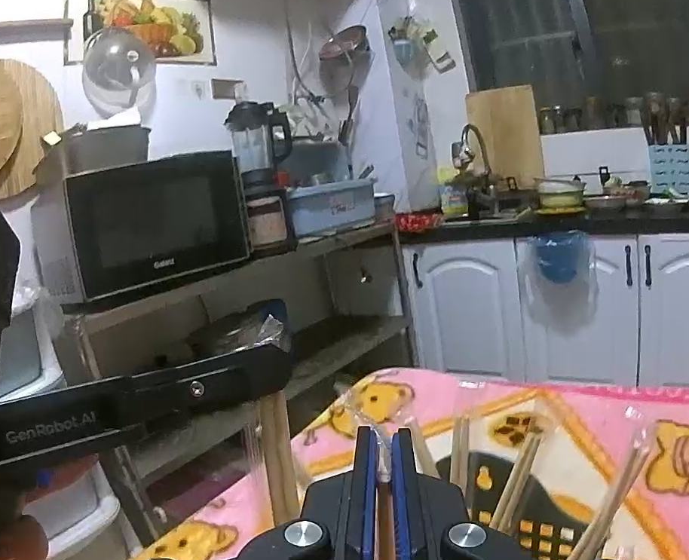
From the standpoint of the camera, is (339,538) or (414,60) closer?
(339,538)

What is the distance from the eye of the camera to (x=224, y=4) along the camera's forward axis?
1.489 meters

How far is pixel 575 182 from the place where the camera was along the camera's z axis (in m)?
1.648

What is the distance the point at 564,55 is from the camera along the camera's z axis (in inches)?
69.32

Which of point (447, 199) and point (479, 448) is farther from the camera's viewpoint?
point (447, 199)

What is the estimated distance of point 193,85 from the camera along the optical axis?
1.428 meters

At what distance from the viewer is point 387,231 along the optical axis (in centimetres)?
159.1

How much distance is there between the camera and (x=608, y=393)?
1.908ft

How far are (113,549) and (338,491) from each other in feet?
3.517

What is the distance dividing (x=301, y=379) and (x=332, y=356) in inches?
7.01

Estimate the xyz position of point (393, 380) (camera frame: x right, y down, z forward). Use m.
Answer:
(0.083, 0.172, 0.781)

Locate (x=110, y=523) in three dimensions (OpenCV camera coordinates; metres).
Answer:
(-0.526, 0.511, 0.815)

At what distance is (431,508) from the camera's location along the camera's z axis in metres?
0.084

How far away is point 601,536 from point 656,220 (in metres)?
1.247

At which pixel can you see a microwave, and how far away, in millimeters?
(157, 222), 915 millimeters

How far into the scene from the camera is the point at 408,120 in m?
1.954

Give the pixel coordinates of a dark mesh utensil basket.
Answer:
(538, 535)

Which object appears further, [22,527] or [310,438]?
[310,438]

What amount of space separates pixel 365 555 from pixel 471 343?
5.334ft
